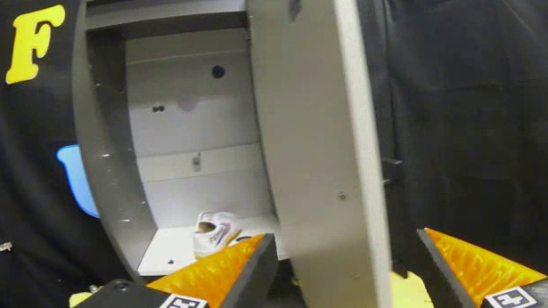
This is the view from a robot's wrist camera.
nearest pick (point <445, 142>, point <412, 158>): point <445, 142>
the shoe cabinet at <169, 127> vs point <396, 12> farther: point <396, 12>
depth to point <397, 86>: 1117 mm
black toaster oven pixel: can't see any black toaster oven
